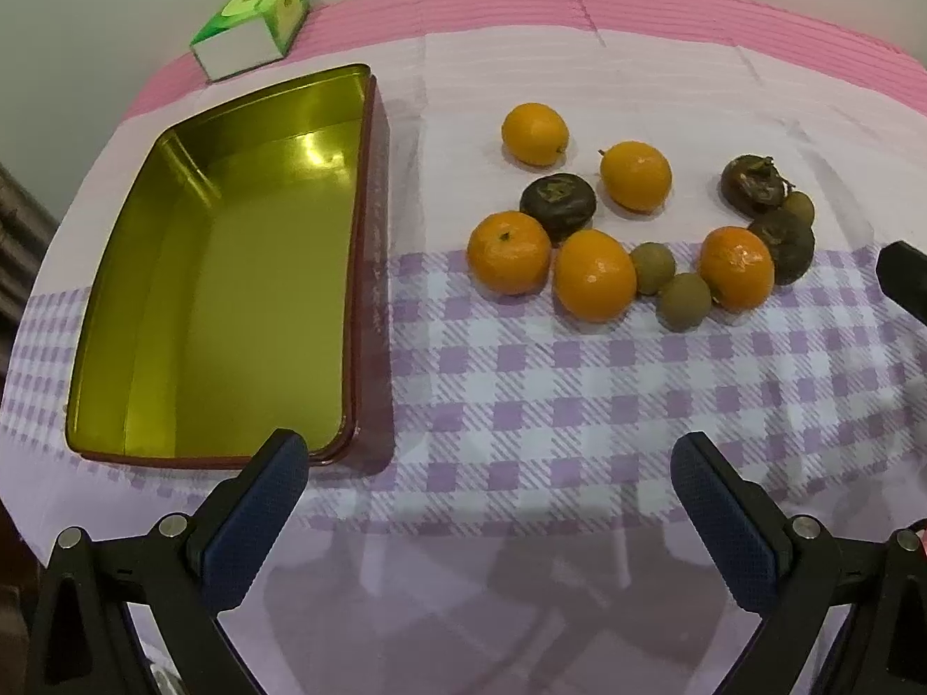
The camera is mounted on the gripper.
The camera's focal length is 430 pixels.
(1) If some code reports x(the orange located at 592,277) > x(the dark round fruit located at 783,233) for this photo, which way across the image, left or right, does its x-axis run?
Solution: left
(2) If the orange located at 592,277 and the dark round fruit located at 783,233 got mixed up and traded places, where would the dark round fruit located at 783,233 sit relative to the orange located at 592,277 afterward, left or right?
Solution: left
